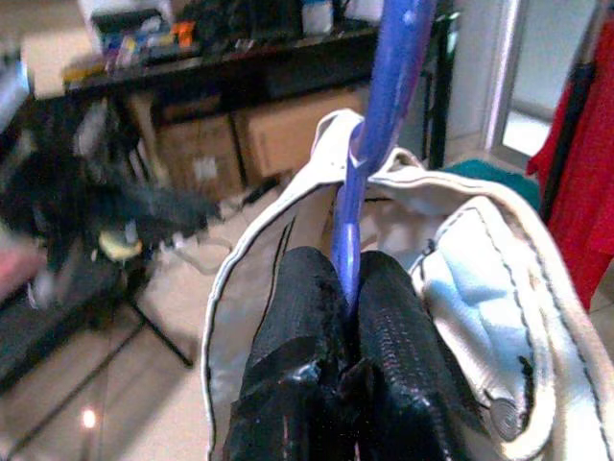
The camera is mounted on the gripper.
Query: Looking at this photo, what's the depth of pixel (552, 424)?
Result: 7.1 cm.
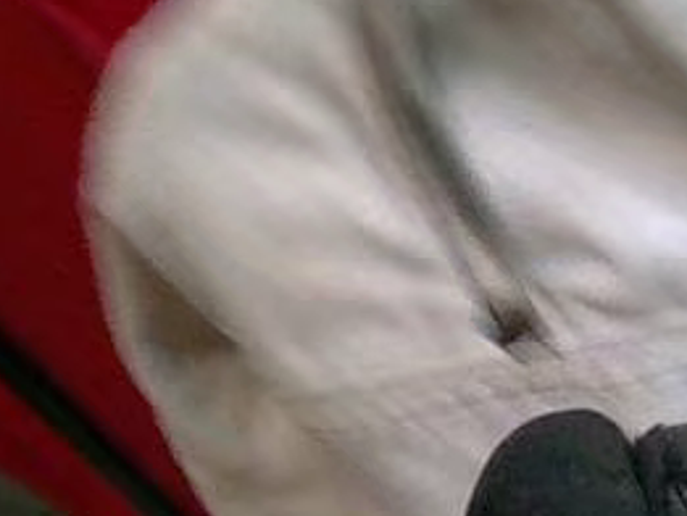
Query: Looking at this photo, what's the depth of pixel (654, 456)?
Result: 8.1 cm.
